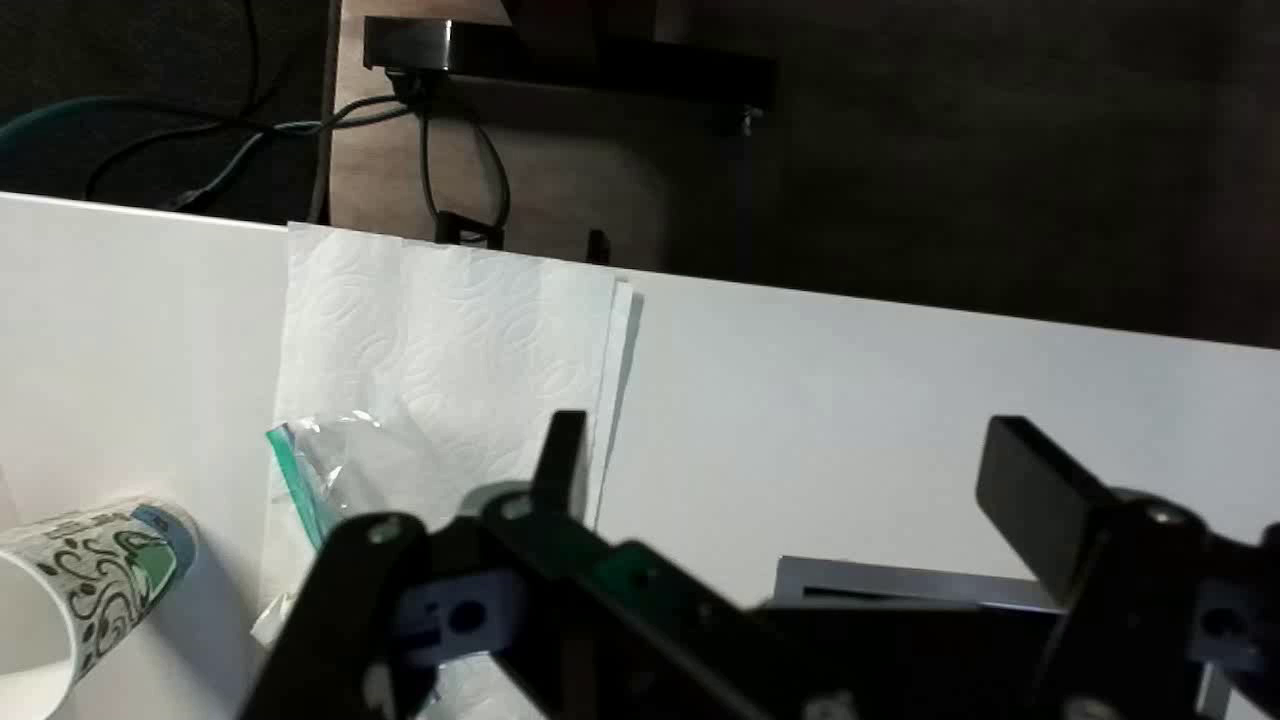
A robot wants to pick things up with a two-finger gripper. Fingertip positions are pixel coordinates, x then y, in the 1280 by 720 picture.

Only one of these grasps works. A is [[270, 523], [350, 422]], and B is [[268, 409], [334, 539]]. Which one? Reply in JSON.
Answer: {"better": "B", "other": "slips"}

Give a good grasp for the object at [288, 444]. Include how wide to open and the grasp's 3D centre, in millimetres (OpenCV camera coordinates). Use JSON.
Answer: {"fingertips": [[275, 486], [334, 462]], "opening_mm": 36, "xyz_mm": [-193, 63, 415]}

